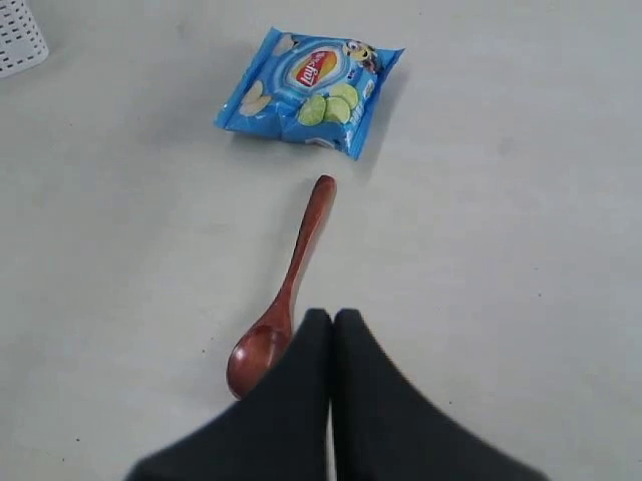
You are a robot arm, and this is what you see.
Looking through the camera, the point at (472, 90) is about 451 millimetres away.
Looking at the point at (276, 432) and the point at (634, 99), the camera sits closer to the point at (276, 432).
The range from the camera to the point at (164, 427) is 306 millimetres.
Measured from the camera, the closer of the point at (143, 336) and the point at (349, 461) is the point at (349, 461).
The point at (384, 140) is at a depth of 422 millimetres.
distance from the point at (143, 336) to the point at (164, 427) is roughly 62 millimetres
